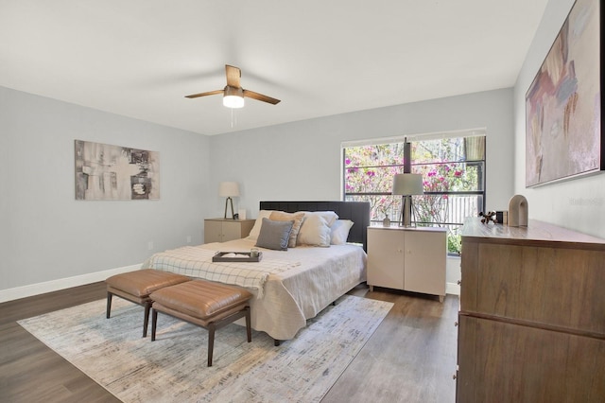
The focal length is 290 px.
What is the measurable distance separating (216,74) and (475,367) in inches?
126

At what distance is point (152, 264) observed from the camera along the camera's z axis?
3.25m

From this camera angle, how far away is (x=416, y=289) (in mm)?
3518

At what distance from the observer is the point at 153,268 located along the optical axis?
323 cm

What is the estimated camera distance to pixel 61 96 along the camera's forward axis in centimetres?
371

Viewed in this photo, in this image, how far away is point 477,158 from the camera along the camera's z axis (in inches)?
144

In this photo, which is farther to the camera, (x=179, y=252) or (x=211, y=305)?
(x=179, y=252)

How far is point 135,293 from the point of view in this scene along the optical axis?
8.37 ft

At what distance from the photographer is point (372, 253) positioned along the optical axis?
379cm

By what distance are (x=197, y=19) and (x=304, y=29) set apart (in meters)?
0.80

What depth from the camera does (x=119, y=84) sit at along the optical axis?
331cm

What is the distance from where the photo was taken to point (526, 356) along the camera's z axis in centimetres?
106

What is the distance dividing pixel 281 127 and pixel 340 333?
3.64m

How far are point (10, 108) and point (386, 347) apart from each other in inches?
195

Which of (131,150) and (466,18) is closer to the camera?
(466,18)

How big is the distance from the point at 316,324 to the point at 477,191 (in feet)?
8.68

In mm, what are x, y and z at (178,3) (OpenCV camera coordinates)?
(-841, -1339, 1929)

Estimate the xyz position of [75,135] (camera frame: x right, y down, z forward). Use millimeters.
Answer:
(-3220, -930, 4039)

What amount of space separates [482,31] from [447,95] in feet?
4.90

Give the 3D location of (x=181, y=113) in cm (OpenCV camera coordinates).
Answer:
(-190, -138, 450)

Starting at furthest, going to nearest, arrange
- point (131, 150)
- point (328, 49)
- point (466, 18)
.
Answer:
point (131, 150)
point (328, 49)
point (466, 18)

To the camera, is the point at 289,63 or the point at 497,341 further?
the point at 289,63

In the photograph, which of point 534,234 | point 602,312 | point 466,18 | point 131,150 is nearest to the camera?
point 602,312
